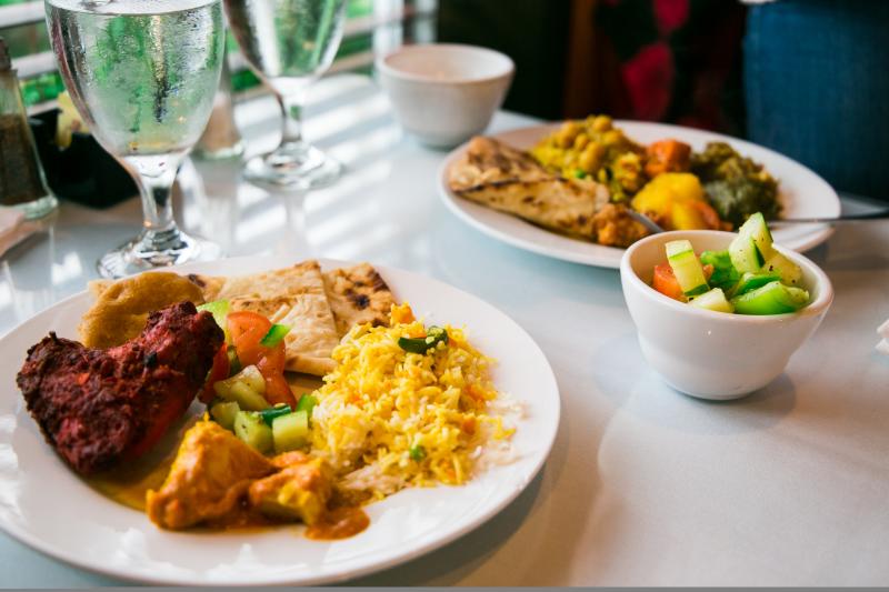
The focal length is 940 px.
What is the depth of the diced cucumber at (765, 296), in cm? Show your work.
Edge pixels: (731, 302), (808, 295)
True span ≈ 3.5 cm
Span in the image = √((808 − 731)² + (302 − 295)²) = 77 px
Depth = focal length × true span / span in the image = 940 × 3.5 / 77 = 42.7 cm
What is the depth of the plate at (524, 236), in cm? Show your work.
Edge pixels: (444, 206), (829, 185)
True span ≈ 25.7 cm
Span in the image = √((829 − 444)² + (206 − 185)²) = 386 px
Depth = focal length × true span / span in the image = 940 × 25.7 / 386 = 62.6 cm
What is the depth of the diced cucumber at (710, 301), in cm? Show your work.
Edge pixels: (689, 302), (733, 311)
True span ≈ 2.0 cm
Span in the image = √((733 − 689)² + (311 − 302)²) = 45 px
Depth = focal length × true span / span in the image = 940 × 2.0 / 45 = 41.8 cm
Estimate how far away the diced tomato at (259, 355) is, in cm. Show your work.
Edge pixels: (246, 310), (293, 406)
True span ≈ 5.0 cm
Span in the image = √((293 − 246)² + (406 − 310)²) = 107 px
Depth = focal length × true span / span in the image = 940 × 5.0 / 107 = 43.9 cm
